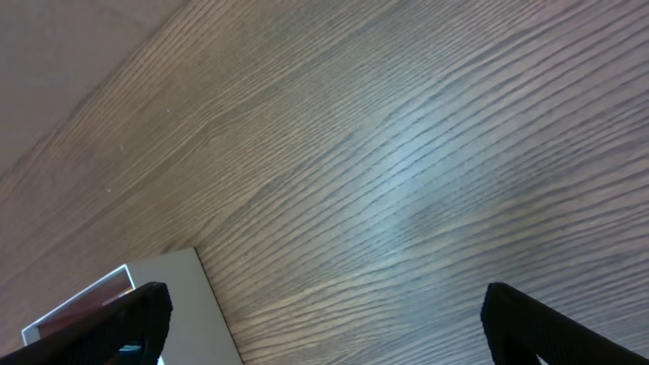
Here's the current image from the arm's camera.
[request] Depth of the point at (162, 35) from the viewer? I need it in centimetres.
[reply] approx. 42 cm
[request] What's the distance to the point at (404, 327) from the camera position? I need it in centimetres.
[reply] approx. 30 cm
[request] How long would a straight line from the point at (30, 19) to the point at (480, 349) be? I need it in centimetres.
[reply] approx. 54 cm
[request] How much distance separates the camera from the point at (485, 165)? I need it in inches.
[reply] approx. 11 in
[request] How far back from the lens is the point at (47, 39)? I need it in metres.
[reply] approx. 0.37 m
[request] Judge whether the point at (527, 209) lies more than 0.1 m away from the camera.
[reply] yes
